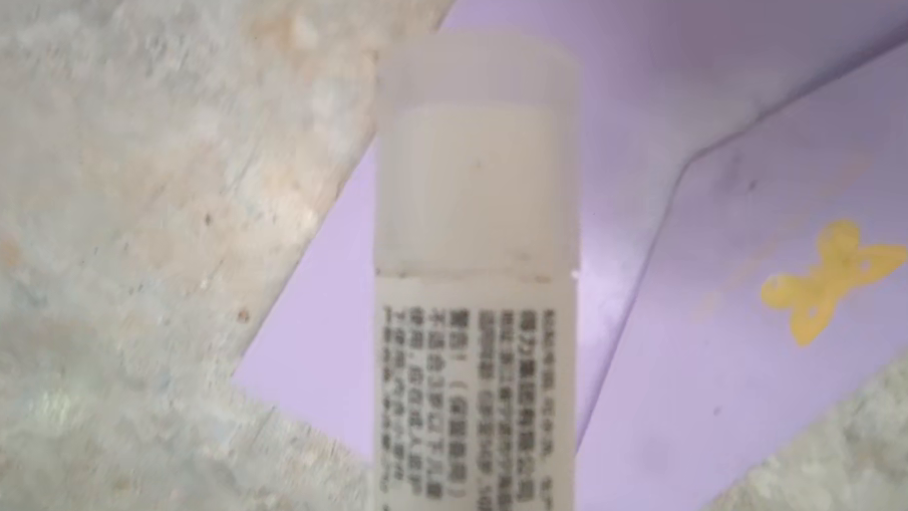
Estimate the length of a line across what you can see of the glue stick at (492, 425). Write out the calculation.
Physical span ≈ 2.3 cm
Endpoints: (376, 425), (576, 426)
Apparent span = √((576 − 376)² + (426 − 425)²) = 200 px
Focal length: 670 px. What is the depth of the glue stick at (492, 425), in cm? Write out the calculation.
Distance = focal length × physical span / apparent span = 670 × 2.3 / 200 = 7.7 cm
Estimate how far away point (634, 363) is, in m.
0.15
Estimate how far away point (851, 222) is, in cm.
12.7
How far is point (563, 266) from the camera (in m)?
0.08
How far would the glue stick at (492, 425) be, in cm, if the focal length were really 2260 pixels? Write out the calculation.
Distance = focal length × physical span / apparent span = 2260 × 2.3 / 200 = 26.0 cm
